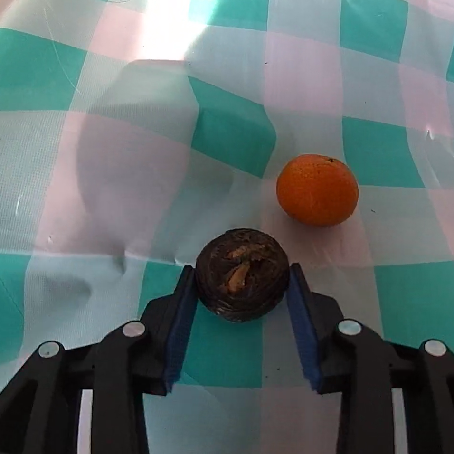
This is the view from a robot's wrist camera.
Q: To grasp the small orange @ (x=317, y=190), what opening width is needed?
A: about 43 millimeters
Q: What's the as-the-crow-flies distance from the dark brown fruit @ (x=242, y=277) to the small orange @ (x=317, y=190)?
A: about 57 millimeters
